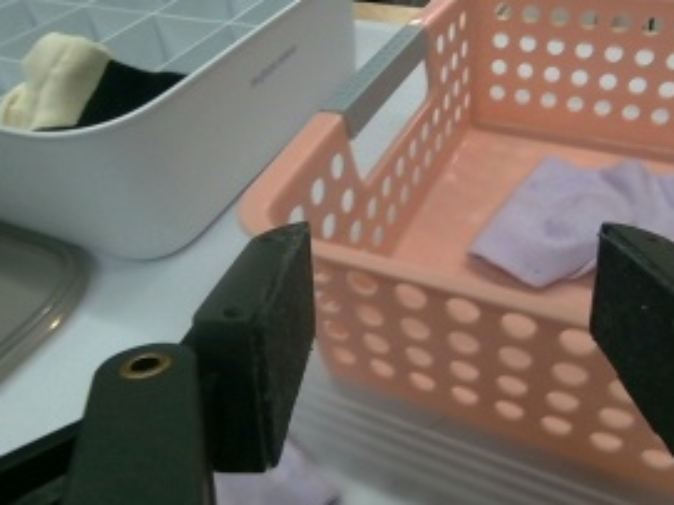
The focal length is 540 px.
The estimated distance from the spot at pixel x=637, y=105 to the pink basket located at x=538, y=354 is 7.7in.
The estimated distance from the spot at pixel x=583, y=202 to the spot at pixel x=227, y=426 is 8.2in.
In camera coordinates, the spot at pixel x=103, y=386 has a depth of 2.6in.
The pink basket located at x=538, y=354 lies at roughly 5.4in from the camera.
The camera sees the spot at pixel x=386, y=128 at a depth of 13.1in.
Along the camera's viewing axis, the spot at pixel x=227, y=426 is 2.9in out.
The depth at the spot at pixel x=637, y=105 is 10.5in.
The spot at pixel x=575, y=399 appears at a camera distance of 5.7in.
